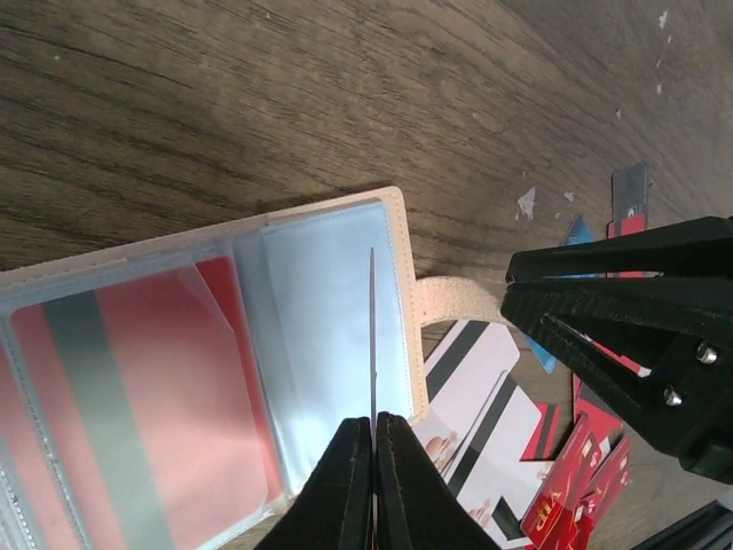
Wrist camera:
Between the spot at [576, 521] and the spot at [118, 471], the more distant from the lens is the spot at [576, 521].
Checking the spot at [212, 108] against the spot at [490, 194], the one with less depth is the spot at [212, 108].
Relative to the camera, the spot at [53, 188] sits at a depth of 112 millimeters.
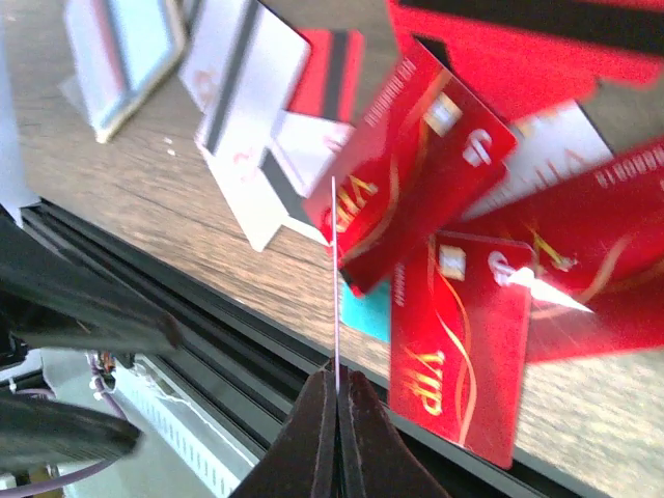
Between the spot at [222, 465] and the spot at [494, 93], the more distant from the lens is the spot at [222, 465].
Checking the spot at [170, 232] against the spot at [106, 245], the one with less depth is the spot at [170, 232].
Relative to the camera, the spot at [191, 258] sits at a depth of 279 millimeters.
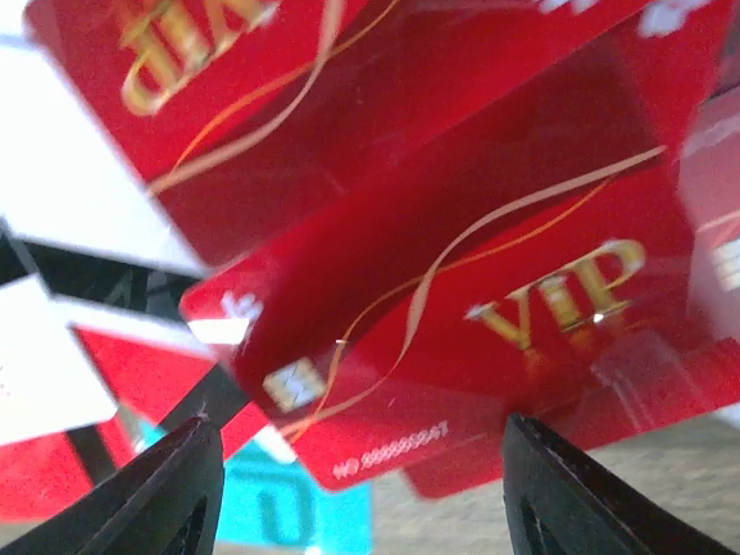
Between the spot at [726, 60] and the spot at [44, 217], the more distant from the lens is the spot at [44, 217].
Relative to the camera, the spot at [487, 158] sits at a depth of 80 millimeters.
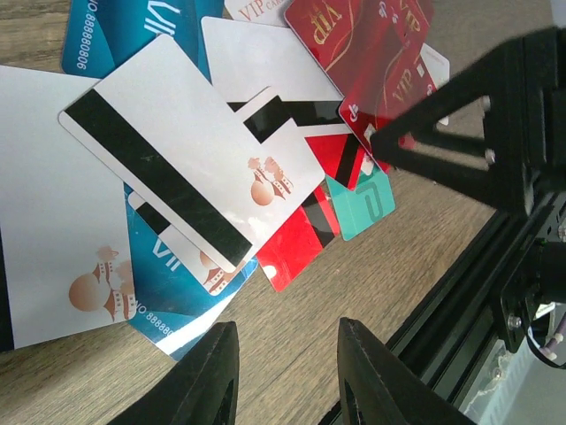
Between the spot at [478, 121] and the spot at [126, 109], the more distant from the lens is the spot at [478, 121].
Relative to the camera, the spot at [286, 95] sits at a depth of 172 millimeters.
